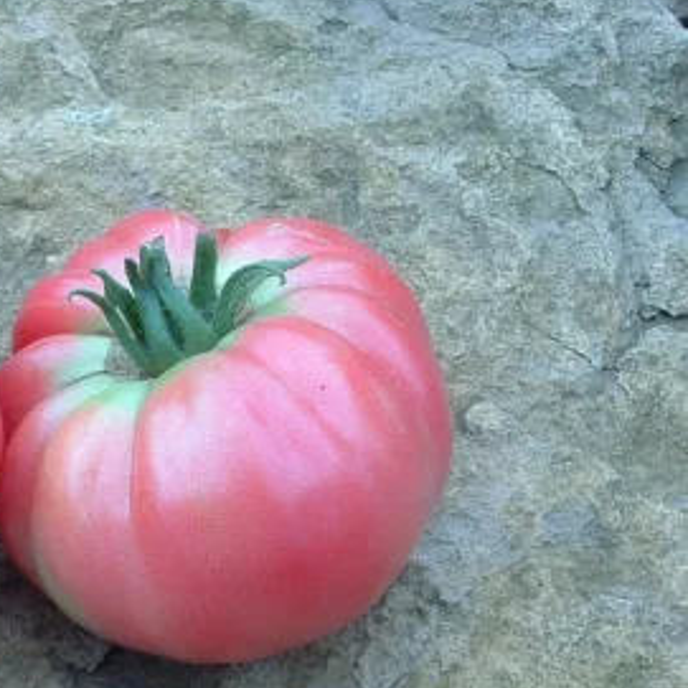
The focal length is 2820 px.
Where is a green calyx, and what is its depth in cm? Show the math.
Pixel: (176, 308)
Edges: (110, 323), (305, 260)
Apparent span = sqrt((305 - 110)^2 + (323 - 260)^2) = 205 px
Actual span: about 4.1 cm
Distance from the camera = focal length * actual span / apparent span = 2820 * 4.1 / 205 = 56.4 cm
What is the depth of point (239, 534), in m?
0.536
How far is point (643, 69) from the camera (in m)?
0.736
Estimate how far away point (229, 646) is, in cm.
55.6
